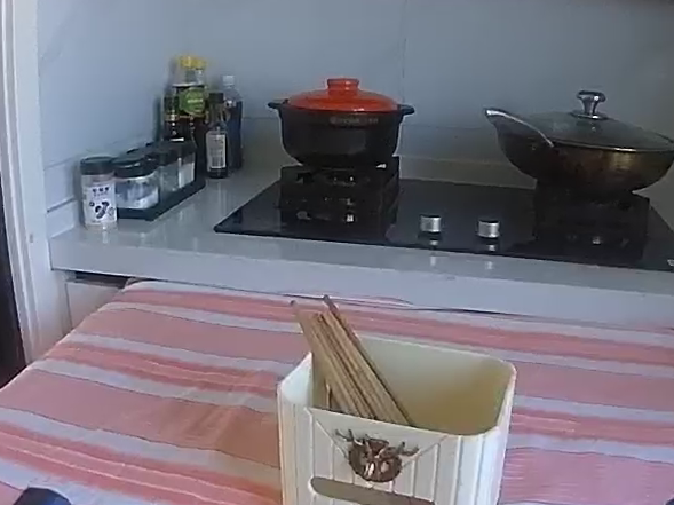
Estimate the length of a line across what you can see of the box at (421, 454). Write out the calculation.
Real size: about 15.8 cm
Opposite edges: (280, 433), (501, 467)
Size in the image = sqrt((501 - 280)^2 + (467 - 433)^2) = 224 px
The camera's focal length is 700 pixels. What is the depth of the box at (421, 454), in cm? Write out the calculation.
Distance = focal length * real size / size in the image = 700 * 15.8 / 224 = 49.4 cm
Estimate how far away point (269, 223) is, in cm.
111.0
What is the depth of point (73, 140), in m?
1.057
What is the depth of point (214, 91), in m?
1.393
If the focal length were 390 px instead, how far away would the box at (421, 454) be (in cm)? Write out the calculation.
Distance = focal length * real size / size in the image = 390 * 15.8 / 224 = 27.5 cm
